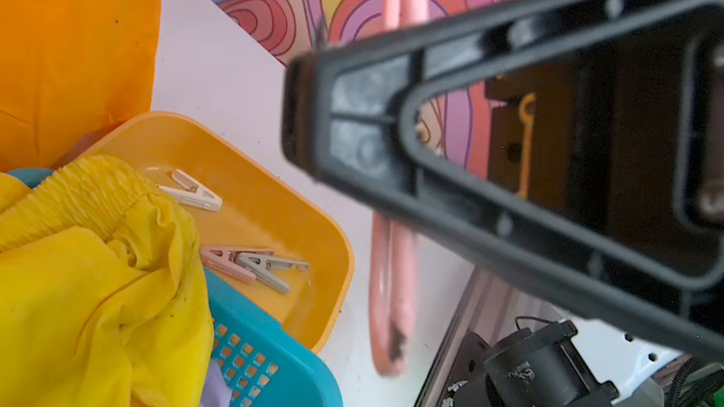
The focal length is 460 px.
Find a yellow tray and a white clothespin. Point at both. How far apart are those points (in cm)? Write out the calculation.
Yellow tray: at (266, 216), depth ≈ 48.0 cm
White clothespin: at (202, 196), depth ≈ 47.1 cm
Offset in the image plane ≈ 6.7 cm
Depth offset = 48.0 - 47.1 = 0.9 cm
Distance = √(offset in the image plane² + depth offset²) = √(6.7² + 0.9²) = 6.8 cm
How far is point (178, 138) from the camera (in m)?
0.468
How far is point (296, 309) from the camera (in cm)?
44.5
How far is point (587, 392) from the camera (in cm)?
34.1
